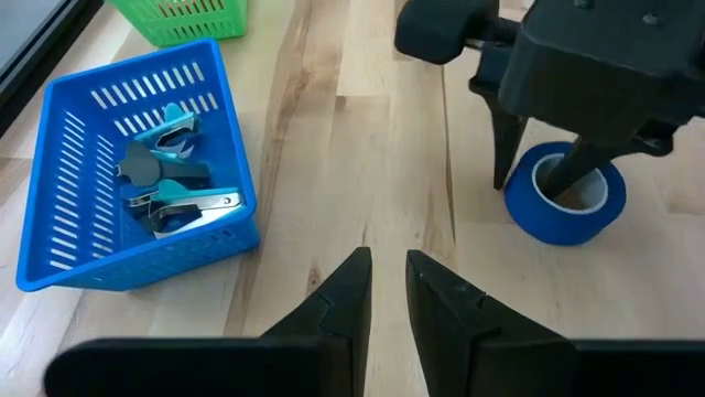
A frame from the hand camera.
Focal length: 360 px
Operator: Suppose someone pokes the blue tape roll so it slides right in the picture; does it go toward the centre or away from the centre of the frame?
Robot: Away from the centre.
Operator: If the image were cropped to keep only x < width / 2, would the blue basket seen at (89,248) be cut out?
Robot: No.
Operator: Nudging the blue tape roll sideways with fingers on its right side in the camera's view: away from the gripper or toward the gripper?
Robot: Toward the gripper.
